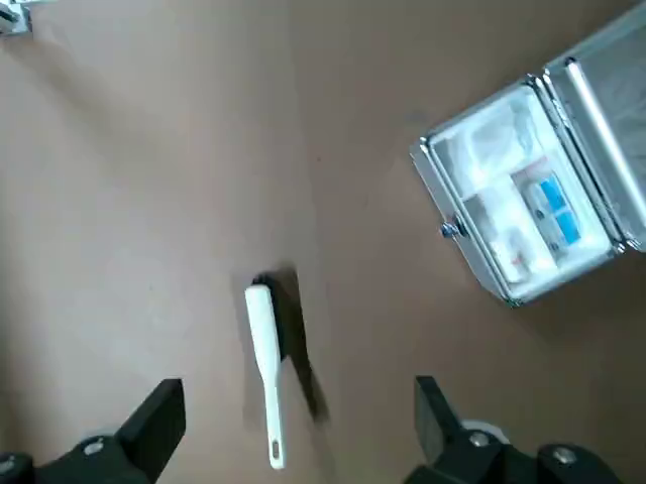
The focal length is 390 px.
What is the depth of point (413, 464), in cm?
66.0
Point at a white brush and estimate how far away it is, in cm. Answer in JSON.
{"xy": [256, 294], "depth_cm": 58.6}
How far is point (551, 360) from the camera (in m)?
0.621
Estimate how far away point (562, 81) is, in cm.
45.8
